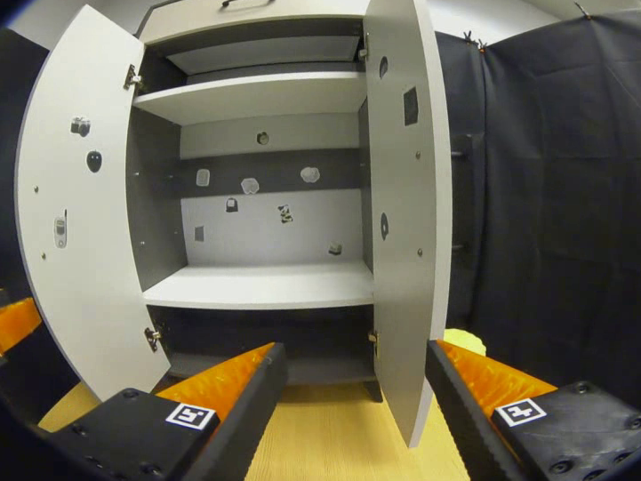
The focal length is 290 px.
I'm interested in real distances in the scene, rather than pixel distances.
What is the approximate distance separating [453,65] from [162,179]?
1209 mm

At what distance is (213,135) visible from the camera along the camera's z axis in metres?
0.690

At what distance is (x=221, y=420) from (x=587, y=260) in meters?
1.061

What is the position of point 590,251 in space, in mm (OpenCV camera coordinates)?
(870, 65, 614)

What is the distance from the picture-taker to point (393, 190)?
32.4cm

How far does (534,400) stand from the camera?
6.0cm

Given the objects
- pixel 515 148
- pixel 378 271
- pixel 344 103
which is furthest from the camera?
pixel 515 148

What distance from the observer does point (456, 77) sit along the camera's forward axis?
0.912m

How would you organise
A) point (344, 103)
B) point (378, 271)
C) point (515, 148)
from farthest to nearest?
point (515, 148) > point (344, 103) > point (378, 271)

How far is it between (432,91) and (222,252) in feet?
2.277

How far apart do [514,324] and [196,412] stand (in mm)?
1225

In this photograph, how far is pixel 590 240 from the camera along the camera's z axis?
2.008 feet

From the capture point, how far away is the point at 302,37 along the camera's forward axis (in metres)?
0.503

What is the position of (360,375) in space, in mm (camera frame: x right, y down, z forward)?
(73, 318, 524)

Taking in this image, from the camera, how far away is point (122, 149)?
427mm

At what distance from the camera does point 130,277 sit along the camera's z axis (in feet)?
1.502

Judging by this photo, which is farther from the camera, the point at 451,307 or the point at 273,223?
the point at 451,307

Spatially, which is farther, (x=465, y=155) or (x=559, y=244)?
(x=465, y=155)

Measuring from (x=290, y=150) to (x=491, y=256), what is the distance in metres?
0.878

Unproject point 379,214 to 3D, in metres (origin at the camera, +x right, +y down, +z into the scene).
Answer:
(0.085, -0.042, 0.405)

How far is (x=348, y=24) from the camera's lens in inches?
16.45

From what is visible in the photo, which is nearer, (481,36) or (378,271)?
(378,271)

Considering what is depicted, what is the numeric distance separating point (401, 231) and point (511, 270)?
925 millimetres
